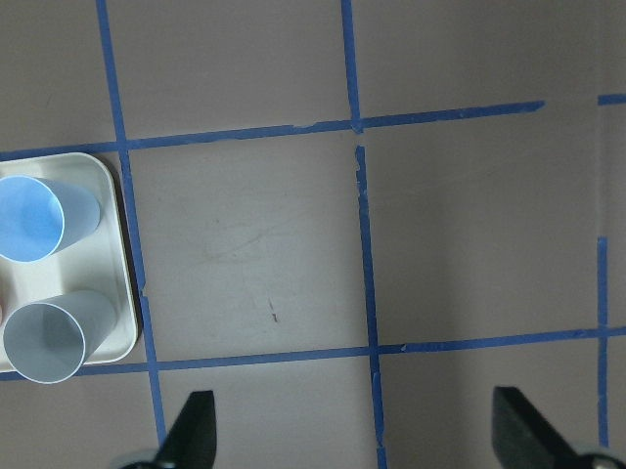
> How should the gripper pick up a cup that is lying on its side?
Grip it gently around its sides, without squeezing hard.
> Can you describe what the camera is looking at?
The camera looks down on a plain brownish-grey surface marked into a grid with blue lines. At the left edge is a pale tray with cups lying in it. Dark gripper parts show along the bottom of the view.
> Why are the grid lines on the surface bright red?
They aren't red; they're blue.
> Quick one: fingertip distance to the grey cup seen at (54, 338)?
16.6 inches
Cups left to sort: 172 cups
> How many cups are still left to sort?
172 cups
